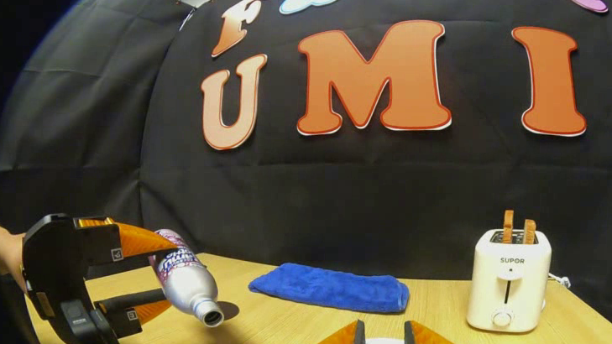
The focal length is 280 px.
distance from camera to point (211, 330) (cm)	39
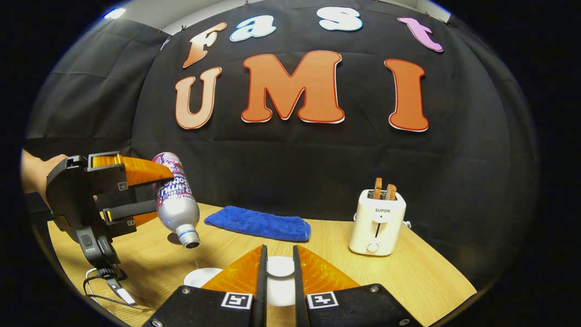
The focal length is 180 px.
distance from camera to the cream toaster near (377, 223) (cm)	33
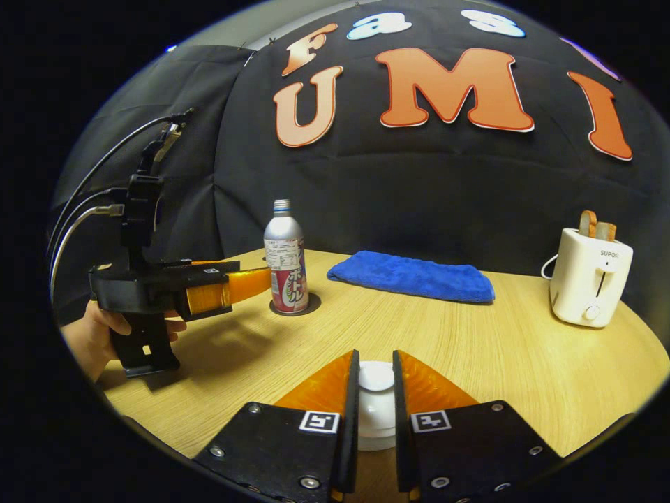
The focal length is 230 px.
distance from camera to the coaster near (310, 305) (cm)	39
